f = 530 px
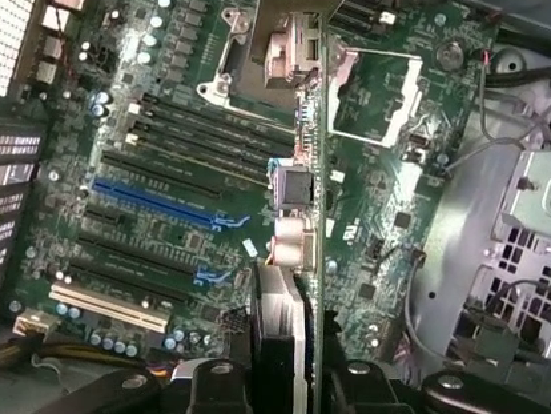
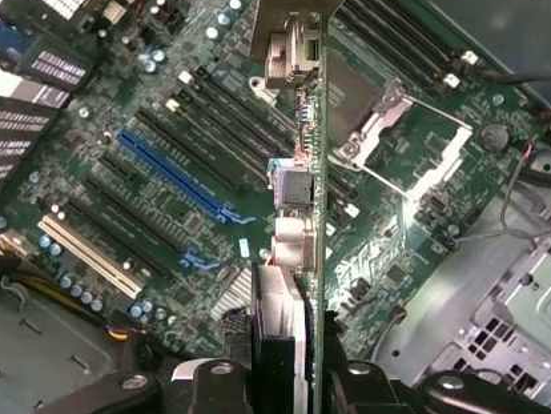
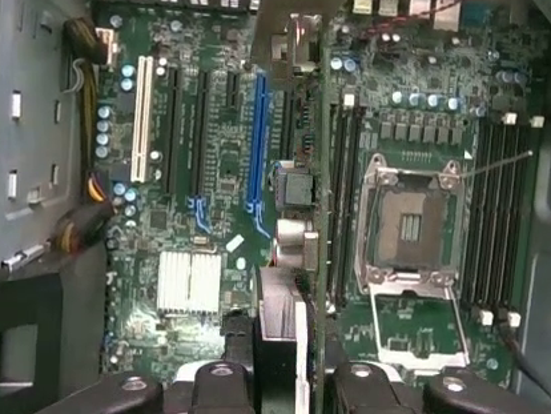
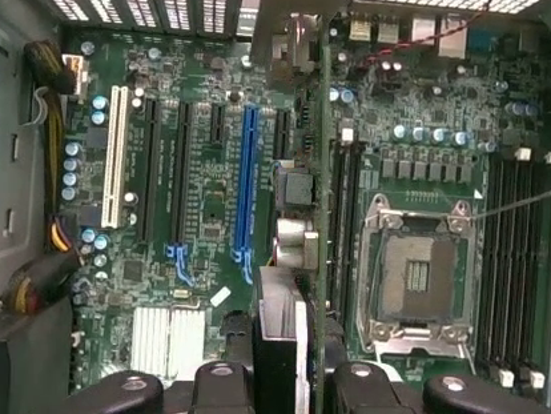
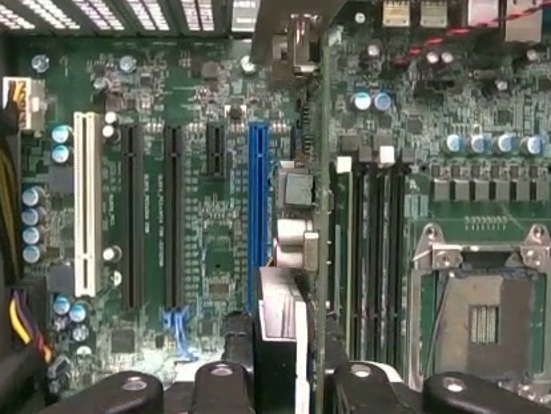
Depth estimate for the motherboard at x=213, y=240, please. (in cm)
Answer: Approx. 25.7 cm.
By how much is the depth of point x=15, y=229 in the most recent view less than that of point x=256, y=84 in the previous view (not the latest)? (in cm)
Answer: 9.0 cm.
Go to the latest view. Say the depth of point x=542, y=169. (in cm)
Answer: Approx. 26.8 cm.
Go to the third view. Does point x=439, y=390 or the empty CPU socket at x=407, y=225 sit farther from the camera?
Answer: The empty CPU socket at x=407, y=225.
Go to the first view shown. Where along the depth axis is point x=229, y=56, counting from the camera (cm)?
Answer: Approx. 36.4 cm.
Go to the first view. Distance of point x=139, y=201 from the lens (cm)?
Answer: Approx. 36.7 cm.
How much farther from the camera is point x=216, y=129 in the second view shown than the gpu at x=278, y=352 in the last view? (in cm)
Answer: 24.7 cm.
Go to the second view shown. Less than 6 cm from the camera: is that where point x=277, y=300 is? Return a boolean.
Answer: False
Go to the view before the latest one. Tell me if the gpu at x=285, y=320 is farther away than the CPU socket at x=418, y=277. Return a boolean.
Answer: False
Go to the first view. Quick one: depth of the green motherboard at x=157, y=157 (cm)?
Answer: Approx. 36.8 cm.
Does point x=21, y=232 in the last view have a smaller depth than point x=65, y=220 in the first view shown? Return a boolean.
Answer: True
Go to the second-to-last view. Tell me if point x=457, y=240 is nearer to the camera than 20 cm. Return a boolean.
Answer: False
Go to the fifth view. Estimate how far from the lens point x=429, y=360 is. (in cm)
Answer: Approx. 27.1 cm.
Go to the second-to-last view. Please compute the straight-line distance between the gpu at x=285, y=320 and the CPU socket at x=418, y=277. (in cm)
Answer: Approx. 23.7 cm.
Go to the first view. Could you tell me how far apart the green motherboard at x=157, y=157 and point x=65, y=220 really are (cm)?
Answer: Approx. 8.1 cm.
